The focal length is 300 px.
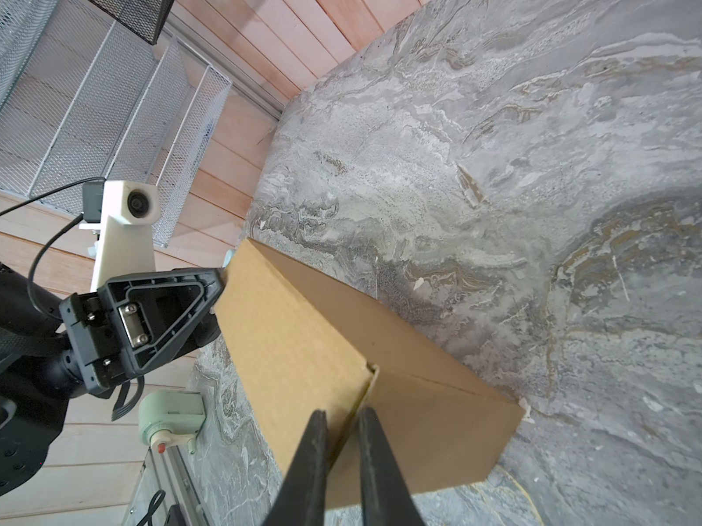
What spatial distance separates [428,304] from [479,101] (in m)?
0.193

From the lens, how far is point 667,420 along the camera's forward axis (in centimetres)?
14.7

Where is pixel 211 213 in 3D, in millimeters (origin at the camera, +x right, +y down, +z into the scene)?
(-319, -106, 664)

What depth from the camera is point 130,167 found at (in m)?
0.532

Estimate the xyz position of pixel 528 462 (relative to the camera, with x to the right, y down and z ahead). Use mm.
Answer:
(106, 111, 179)

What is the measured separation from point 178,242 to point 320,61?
466 millimetres

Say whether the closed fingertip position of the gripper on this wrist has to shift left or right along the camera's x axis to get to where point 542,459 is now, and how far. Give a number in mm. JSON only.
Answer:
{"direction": "right", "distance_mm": 113}

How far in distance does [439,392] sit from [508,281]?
13.4cm

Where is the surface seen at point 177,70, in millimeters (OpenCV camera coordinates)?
(-337, -350, 562)

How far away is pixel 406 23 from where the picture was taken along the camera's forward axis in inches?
16.97

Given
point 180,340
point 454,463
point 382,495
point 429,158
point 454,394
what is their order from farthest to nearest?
point 429,158
point 180,340
point 454,463
point 454,394
point 382,495

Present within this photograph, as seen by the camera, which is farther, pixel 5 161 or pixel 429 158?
pixel 5 161

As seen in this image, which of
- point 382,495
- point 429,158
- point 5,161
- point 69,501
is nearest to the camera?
point 382,495

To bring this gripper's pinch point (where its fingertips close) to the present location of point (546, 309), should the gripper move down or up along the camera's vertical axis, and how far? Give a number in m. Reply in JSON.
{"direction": "up", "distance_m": 0.021}

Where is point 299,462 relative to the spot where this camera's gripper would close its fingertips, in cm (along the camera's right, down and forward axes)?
(-1.2, -0.4, -2.4)

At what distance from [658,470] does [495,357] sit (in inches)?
3.35

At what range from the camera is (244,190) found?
0.700 meters

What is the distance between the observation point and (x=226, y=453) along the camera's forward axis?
1.371 ft

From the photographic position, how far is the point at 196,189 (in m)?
0.640

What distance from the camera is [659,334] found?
15.8cm

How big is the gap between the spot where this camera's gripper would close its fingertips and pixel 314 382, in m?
0.020

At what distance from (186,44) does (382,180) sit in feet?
1.681

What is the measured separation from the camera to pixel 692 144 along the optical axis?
0.561 feet

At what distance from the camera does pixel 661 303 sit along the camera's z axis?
161 mm

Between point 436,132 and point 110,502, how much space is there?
88.4 centimetres

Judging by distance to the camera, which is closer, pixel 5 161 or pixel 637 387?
pixel 637 387
